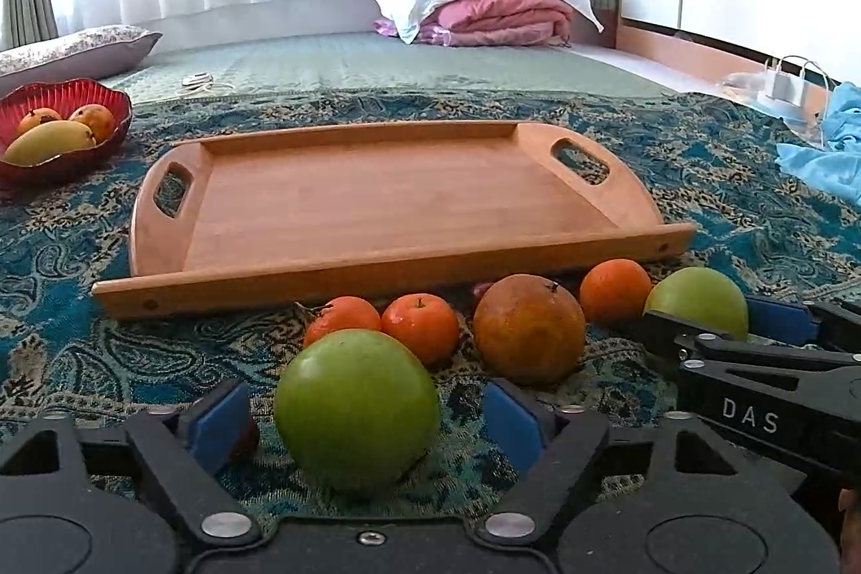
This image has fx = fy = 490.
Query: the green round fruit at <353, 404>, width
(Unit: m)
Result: 0.053 meters
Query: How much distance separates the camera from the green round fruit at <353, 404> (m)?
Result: 0.141 meters
